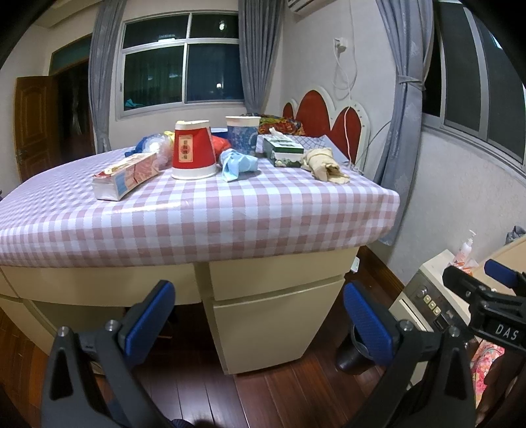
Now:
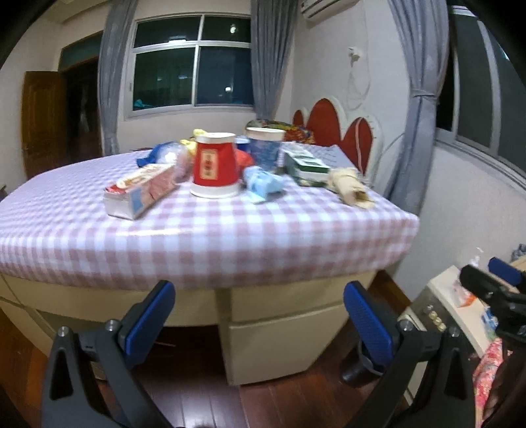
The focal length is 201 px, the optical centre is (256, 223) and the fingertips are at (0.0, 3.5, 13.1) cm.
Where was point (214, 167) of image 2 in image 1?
[190, 150]
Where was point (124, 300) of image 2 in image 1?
[111, 280]
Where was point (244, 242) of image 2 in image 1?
[215, 215]
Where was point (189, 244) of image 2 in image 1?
[165, 218]
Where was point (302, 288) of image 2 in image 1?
[281, 265]
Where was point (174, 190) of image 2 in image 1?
[156, 176]
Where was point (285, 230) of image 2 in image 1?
[255, 203]
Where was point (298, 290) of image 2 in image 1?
[278, 267]
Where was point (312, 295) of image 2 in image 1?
[293, 272]
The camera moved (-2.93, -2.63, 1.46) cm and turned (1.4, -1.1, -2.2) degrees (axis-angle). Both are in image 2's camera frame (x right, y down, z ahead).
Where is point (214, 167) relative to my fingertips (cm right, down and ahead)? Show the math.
Same point in image 1: (190, 150)
Lens distortion: too large to triangulate
Estimated depth ≈ 24.9 cm
Right of the camera ≈ -5.5 cm
Down from the camera ≈ -7.3 cm
Offset = (right, down, depth) - fingertips = (-5.5, -7.3, 24.9) - (0.0, 3.5, 13.1) = (-5.5, -10.8, 11.8) cm
Would closing now pinch that exact spot? no
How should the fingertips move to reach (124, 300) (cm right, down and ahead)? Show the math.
Same point in image 1: (111, 280)
Lens distortion: too large to triangulate
Estimated depth ≈ 22.2 cm
Right of the camera ≈ -18.6 cm
Down from the camera ≈ 10.8 cm
Offset = (right, down, depth) - fingertips = (-18.6, 10.8, 22.2) - (0.0, 3.5, 13.1) = (-18.6, 7.3, 9.1) cm
Would closing now pinch that exact spot? no
